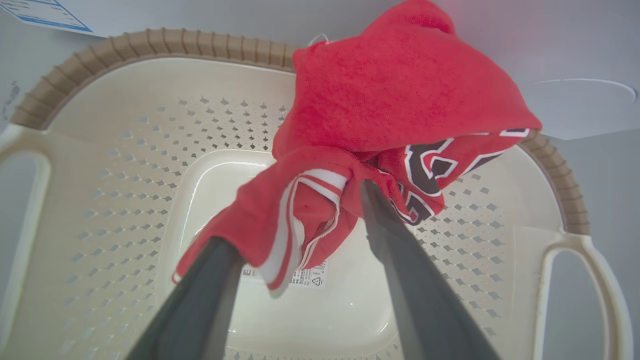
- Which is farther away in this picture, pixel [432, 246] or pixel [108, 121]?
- pixel [432, 246]
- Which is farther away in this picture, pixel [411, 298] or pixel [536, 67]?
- pixel [536, 67]
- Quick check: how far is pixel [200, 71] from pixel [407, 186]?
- 15.1 cm
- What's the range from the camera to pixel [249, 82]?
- 15.9 cm
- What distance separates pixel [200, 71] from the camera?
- 14.7 cm
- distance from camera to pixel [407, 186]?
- 16.8 cm
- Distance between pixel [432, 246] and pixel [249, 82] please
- 22.9 cm
